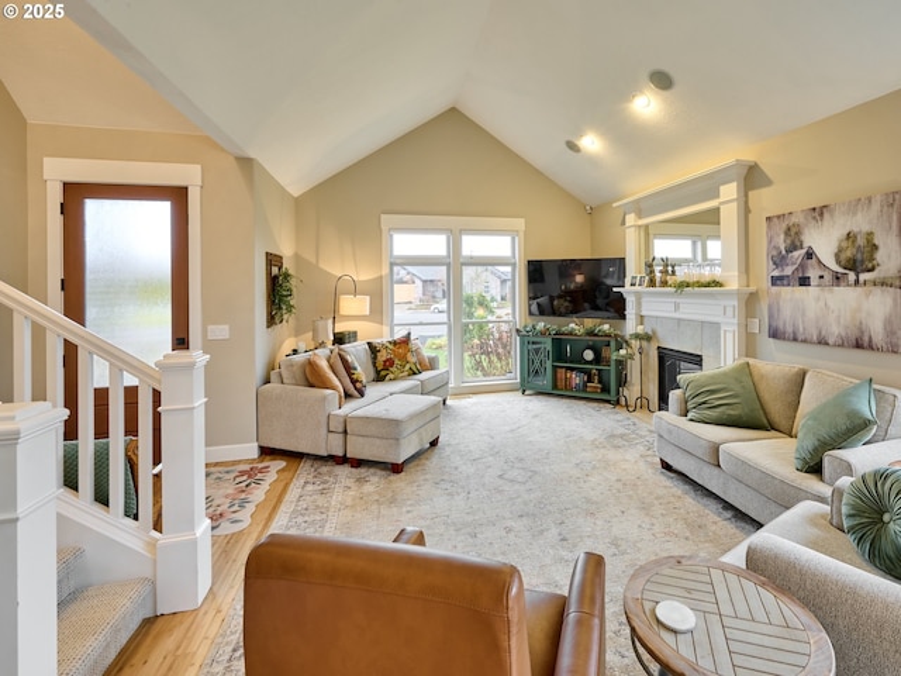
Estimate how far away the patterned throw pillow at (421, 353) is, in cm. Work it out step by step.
Endpoints: (413, 338), (427, 371)
True size ~ 43.2 cm
Size in the image = sqrt((427 - 413)**2 + (371 - 338)**2) = 36 px
Focal length ~ 460 px
Distance = focal length * true size / size in the image = 460 * 43.2 / 36 = 552.0 cm
